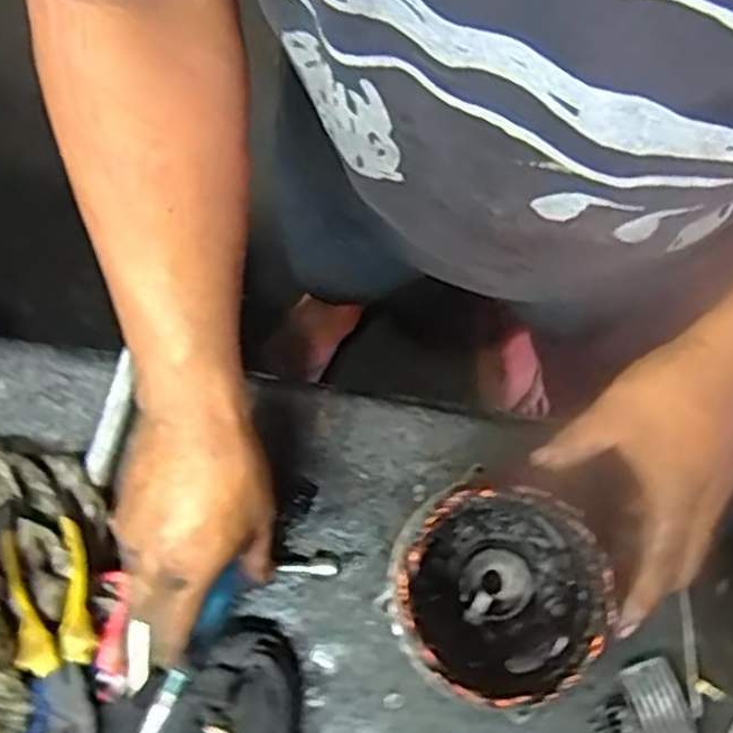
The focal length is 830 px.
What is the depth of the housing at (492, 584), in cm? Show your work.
Endpoints: (506, 467), (506, 710)
Physical size ≈ 15.2 cm
Size in pixels = 710 − 467 = 243 px
Depth = focal length × physical size / size in pixels = 830 × 15.2 / 243 = 51.9 cm
